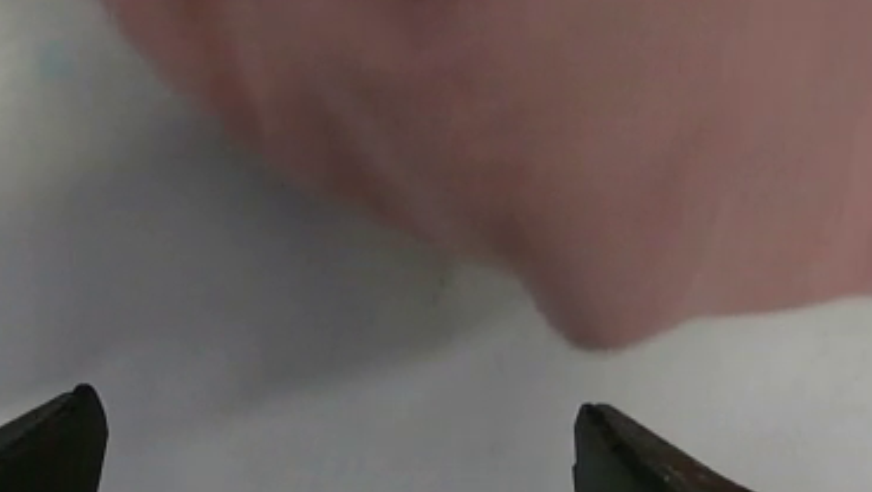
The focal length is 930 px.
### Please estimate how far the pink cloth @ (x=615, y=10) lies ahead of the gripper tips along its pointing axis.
4.8 cm.

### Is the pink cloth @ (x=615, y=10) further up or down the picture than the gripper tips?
Up.

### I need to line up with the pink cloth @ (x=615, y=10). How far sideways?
Right: 4.4 cm.

